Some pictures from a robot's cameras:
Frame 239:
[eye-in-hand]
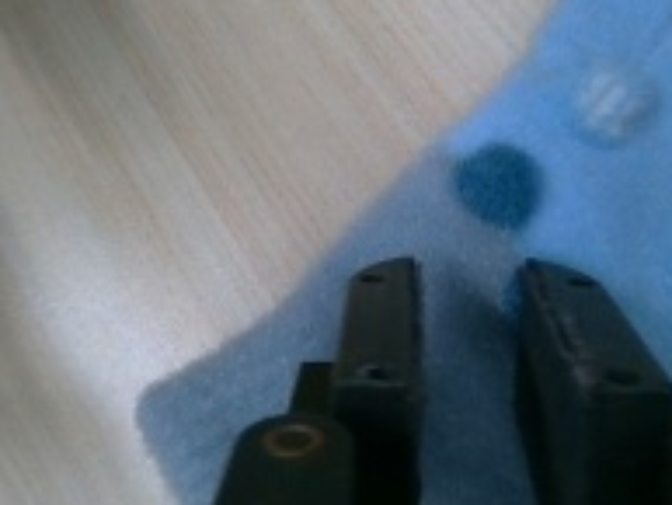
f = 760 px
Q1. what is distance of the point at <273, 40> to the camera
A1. 151 millimeters

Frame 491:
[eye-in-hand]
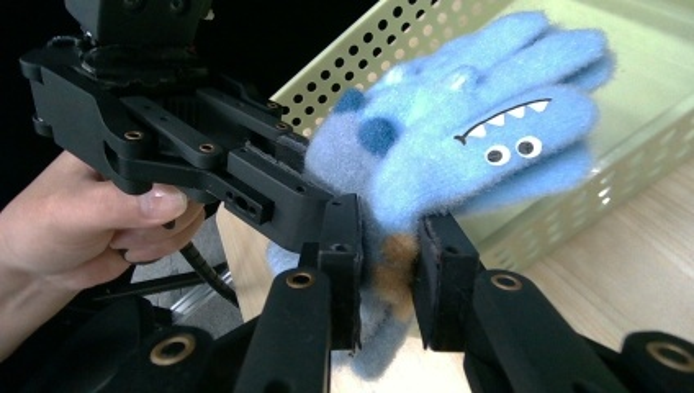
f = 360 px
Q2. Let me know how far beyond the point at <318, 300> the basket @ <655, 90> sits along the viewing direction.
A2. 161 millimeters

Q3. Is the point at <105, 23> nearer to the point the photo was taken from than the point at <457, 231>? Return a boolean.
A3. false

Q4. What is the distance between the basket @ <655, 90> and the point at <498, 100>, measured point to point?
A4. 211 millimeters

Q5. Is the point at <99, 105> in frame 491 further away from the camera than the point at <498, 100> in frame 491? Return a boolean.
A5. true

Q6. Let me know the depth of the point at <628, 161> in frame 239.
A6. 120 millimeters

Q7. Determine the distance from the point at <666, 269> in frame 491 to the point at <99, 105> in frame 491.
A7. 268 millimeters

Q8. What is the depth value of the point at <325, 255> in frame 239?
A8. 139 millimeters

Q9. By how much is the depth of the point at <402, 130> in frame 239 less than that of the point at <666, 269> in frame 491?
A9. 41 millimeters

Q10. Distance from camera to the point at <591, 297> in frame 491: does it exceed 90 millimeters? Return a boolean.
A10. true

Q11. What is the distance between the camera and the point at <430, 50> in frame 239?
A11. 143 millimeters

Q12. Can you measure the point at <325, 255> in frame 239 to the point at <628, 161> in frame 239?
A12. 55 millimeters

